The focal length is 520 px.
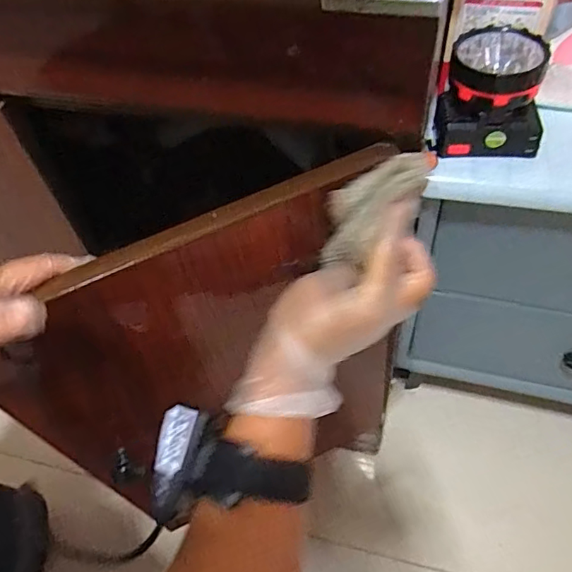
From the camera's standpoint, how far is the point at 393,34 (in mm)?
270

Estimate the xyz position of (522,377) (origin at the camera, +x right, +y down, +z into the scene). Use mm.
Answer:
(303, 117, 666)

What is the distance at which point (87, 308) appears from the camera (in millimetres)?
309

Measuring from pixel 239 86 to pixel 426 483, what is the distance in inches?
25.89

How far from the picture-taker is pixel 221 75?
0.316 metres

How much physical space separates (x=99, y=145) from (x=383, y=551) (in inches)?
26.01

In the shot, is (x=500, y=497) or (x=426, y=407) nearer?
(x=500, y=497)

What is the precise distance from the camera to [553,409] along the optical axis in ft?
2.604

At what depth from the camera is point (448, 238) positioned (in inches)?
19.93

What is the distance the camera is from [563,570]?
67.8 centimetres

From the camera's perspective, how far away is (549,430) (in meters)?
0.782

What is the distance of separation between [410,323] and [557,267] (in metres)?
0.189

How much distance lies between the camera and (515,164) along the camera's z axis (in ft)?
1.442

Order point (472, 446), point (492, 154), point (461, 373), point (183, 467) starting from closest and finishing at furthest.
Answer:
point (183, 467) < point (492, 154) < point (461, 373) < point (472, 446)

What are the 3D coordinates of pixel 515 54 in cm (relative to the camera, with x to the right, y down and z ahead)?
(17.9, -18.0, 40.5)

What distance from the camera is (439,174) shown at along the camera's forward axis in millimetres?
450

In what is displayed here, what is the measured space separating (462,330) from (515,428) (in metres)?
0.262

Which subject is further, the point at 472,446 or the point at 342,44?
the point at 472,446

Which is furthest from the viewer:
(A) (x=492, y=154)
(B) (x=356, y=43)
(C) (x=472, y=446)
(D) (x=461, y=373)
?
(C) (x=472, y=446)

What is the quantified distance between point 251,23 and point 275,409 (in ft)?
0.706

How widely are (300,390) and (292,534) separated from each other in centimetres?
7.9

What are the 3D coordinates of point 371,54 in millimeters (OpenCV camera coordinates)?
(46, -126, 282)

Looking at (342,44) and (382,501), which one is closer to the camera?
(342,44)
